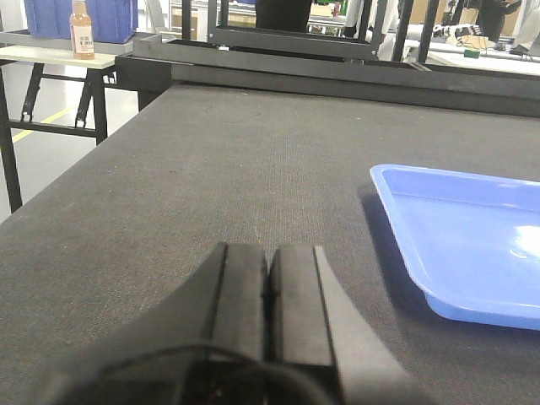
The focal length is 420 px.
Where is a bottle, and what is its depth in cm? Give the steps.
Location: (82, 30)
Endpoints: (71, 30), (92, 29)
Apparent span = √((92 - 71)² + (30 - 29)²) = 21 px
Actual span ≈ 5.1 cm
Distance from the camera = focal length · actual span / apparent span = 420 · 5.1 / 21 = 102.0 cm
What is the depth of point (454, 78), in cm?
94.0
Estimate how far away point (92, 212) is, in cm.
42.2
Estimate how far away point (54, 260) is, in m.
0.342
